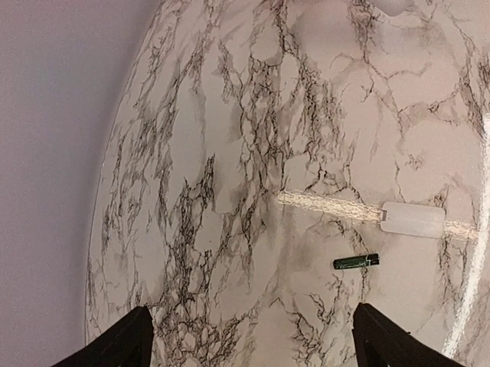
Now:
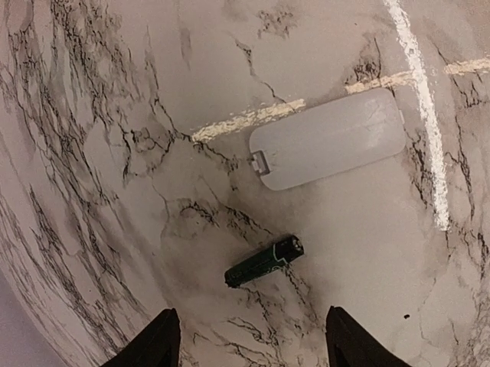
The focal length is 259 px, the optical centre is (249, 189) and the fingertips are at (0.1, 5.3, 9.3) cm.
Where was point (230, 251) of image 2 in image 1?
[341, 252]
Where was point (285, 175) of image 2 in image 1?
[390, 225]
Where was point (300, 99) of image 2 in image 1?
[409, 198]
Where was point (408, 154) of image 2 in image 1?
[441, 241]
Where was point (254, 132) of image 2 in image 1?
[386, 202]
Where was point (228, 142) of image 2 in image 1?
[371, 201]
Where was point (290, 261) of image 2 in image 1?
[371, 265]
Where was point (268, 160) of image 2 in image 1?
[387, 215]
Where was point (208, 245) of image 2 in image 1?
[331, 245]
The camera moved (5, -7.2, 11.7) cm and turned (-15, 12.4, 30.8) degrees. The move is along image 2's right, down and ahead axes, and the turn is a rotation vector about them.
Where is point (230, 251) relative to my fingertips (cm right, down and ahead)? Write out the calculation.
Same point in image 1: (341, 252)
Lens distortion: small
Without the rotation = (341, 252) rotated by (15, -12.4, -30.8) degrees = (284, 146)
Parallax in y = 146 − 251 = -105 px
Pixels from centre = 146 − 189 = -43 px
Depth = (focal length × move down − pixels from centre × move ahead) / parallax = (259 × (-7.2) − (-43) × 11.7) / (-105) = (-1864.8 − (-503.1)) / (-105) = -1361.7 / (-105) = 13.0 cm
Right of the camera = (x − centre x) × depth / focal length = (230 − 249) × 13.0 / 259 = -1.0 cm
Down from the camera = (y − centre y) × depth / focal length = (251 − 189) × 13.0 / 259 = 3.1 cm
Offset = (right, down, depth) − fingertips = (-1.0, 3.1, 13.0) − (0.1, 5.3, 9.3) = (-1.1, -2.2, 3.7) cm
Is that point where the fingertips would close? no
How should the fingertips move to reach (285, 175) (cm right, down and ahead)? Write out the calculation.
Same point in image 1: (390, 225)
Lens distortion: too large to triangulate
Estimated depth ≈ 10.1 cm
Right of the camera = (x − centre x) × depth / focal length = (285 − 249) × 10.1 / 259 = 1.4 cm
Down from the camera = (y − centre y) × depth / focal length = (175 − 189) × 10.1 / 259 = -0.5 cm
Offset = (right, down, depth) − fingertips = (1.4, -0.5, 10.1) − (0.1, 5.3, 9.3) = (1.3, -5.8, 0.8) cm
Is that point where the fingertips would close? no
